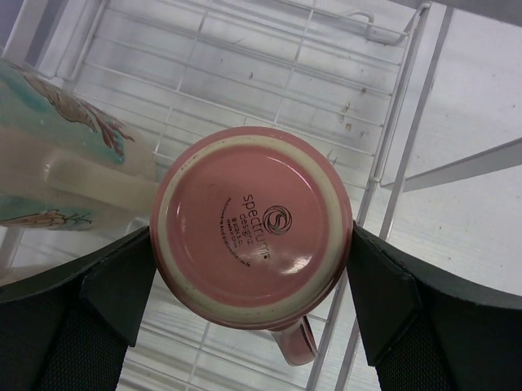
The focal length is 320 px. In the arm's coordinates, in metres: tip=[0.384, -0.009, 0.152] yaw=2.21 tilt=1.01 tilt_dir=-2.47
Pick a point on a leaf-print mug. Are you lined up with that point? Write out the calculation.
Leaf-print mug: pixel (47, 124)
Going straight down, the gripper lands at: (248, 250)
Gap right in the picture: about -0.094 m
Gap up in the picture: about 0.058 m
Picture right, in the arm's axes = (cos(yaw), sin(yaw)) = (cos(2.21), sin(2.21)) = (-0.597, 0.803)
Picture up, in the arm's axes = (-sin(yaw), cos(yaw)) = (-0.803, -0.597)
Move = gap right * picture right + gap up * picture up = -0.094 * (-0.597, 0.803) + 0.058 * (-0.803, -0.597) = (0.010, -0.110) m
Goal = tip + move = (0.384, -0.009) + (0.010, -0.110) = (0.394, -0.119) m
Length of the move = sqrt(0.010^2 + (-0.110)^2) = 0.110 m
Lined up (within 0.02 m)? 0.110 >= 0.02, so no
